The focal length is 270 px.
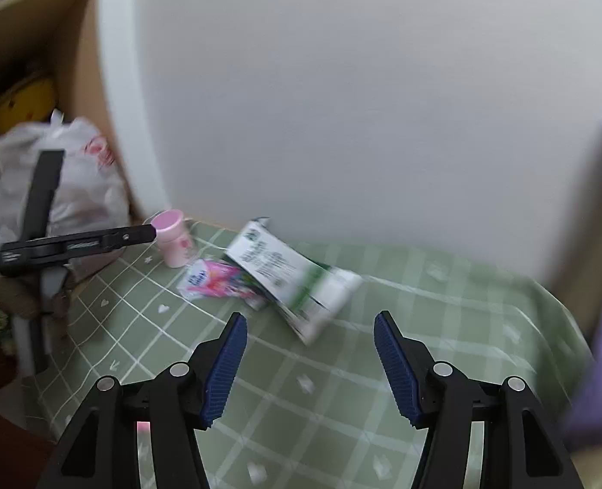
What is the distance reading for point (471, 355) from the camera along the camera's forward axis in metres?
0.175

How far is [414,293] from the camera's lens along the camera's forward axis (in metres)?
0.226

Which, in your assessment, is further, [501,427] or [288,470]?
[288,470]

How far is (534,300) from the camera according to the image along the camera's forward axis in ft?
0.587

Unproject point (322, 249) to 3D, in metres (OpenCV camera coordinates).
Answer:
(0.025, 0.006, 0.311)

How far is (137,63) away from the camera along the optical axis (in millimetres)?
270

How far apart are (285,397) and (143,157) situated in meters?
0.396

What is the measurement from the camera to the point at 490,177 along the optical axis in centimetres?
18.1

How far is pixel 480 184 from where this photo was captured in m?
0.190

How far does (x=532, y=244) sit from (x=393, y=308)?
15.8cm

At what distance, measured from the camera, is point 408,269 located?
0.241 m

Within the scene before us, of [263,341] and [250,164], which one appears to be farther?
[250,164]

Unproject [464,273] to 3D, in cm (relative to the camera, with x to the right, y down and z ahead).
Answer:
(15.3, 2.7, 21.6)

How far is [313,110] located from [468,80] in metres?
0.141

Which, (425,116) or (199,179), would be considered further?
(199,179)

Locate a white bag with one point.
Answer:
(81, 186)

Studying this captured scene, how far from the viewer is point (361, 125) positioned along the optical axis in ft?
0.705

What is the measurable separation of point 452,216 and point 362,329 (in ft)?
0.448
